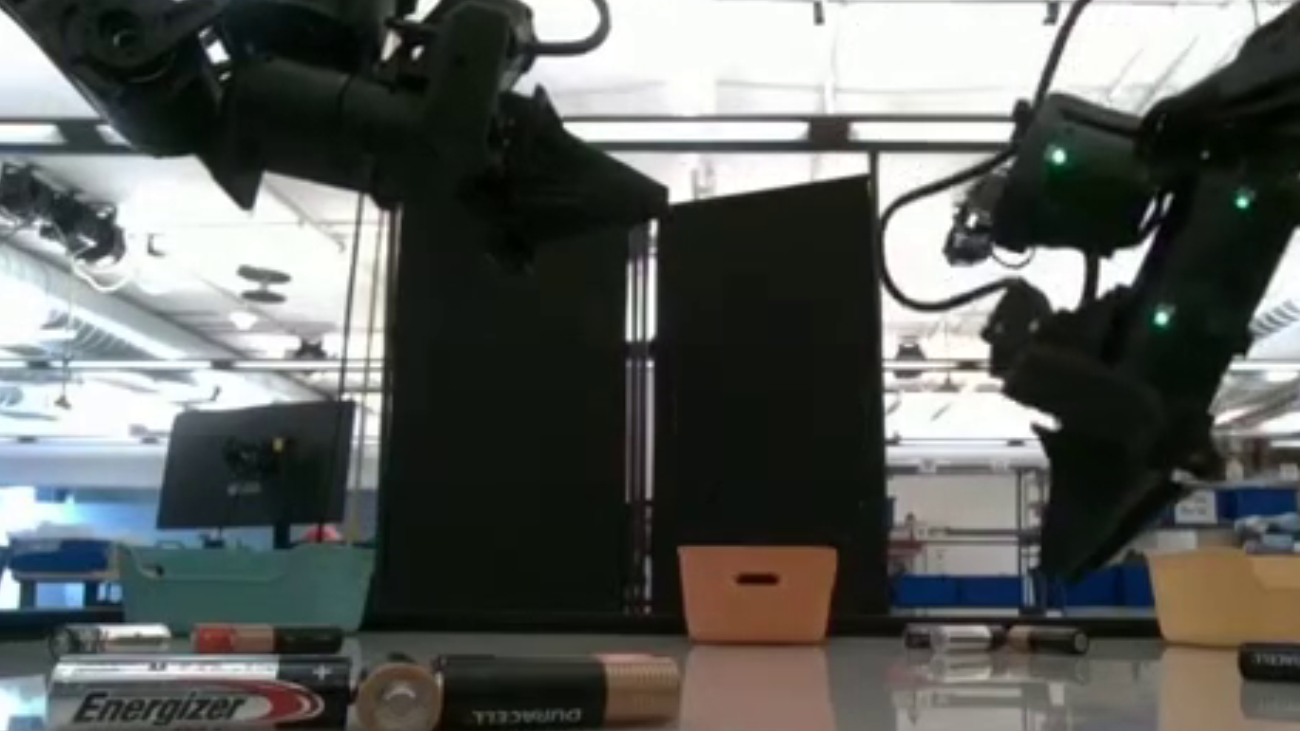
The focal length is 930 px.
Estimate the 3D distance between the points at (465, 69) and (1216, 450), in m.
0.406
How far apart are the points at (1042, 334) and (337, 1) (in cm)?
37.4
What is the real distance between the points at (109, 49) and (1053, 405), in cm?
43.6
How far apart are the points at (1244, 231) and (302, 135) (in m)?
0.435
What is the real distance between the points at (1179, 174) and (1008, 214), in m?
0.079
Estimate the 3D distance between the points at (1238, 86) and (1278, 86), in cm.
1.8
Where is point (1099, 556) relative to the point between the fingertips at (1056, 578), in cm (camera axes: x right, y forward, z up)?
2.4, 0.5, 1.1
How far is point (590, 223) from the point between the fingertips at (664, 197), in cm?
4.0
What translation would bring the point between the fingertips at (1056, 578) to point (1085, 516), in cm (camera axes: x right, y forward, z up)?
0.1, -3.5, 3.3
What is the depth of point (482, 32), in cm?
37.6
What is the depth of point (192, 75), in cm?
42.4
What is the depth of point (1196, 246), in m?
0.423
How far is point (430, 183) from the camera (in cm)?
44.7
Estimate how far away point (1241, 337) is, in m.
0.434
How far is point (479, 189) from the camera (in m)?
0.485
